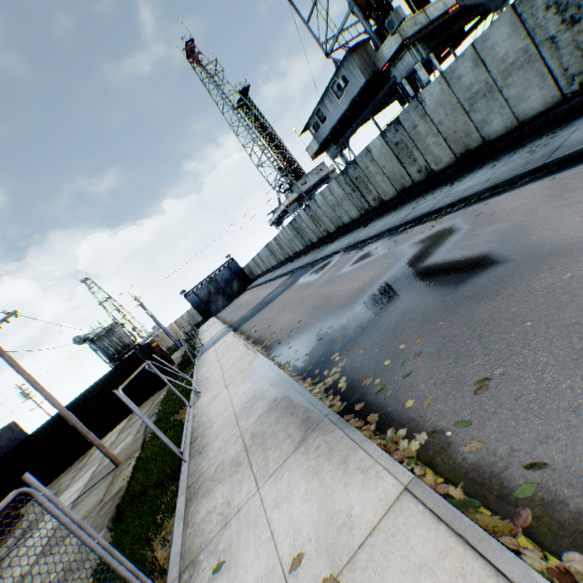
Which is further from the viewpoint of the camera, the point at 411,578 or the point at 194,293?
the point at 194,293

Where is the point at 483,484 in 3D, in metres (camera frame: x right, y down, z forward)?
(1.61, 1.61, 2.48)

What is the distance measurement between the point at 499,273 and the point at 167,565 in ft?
22.6

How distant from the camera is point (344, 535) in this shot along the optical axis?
2715mm

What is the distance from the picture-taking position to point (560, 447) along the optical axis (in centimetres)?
233

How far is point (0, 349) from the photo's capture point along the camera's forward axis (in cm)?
965

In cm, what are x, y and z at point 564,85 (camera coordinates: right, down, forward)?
(743, -560, 806)

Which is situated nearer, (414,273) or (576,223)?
(576,223)

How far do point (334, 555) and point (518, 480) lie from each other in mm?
1667

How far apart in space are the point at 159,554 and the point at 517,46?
47.0ft

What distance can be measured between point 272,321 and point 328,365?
8113 millimetres

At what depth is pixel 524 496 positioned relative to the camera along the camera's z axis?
223 cm

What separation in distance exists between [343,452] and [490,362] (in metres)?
2.04

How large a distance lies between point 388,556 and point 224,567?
2105mm

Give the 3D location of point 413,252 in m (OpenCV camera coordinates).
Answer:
(3.54, -1.13, 8.63)

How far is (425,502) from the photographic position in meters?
2.48

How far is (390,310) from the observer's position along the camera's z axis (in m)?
6.49

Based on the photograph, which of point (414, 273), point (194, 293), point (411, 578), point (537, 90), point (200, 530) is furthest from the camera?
point (194, 293)

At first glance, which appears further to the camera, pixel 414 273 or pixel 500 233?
pixel 414 273

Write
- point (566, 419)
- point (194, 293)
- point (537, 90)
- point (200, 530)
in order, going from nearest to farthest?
point (566, 419) < point (200, 530) < point (537, 90) < point (194, 293)

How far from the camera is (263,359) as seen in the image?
920 cm

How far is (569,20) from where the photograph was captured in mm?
7247

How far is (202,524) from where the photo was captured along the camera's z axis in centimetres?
433
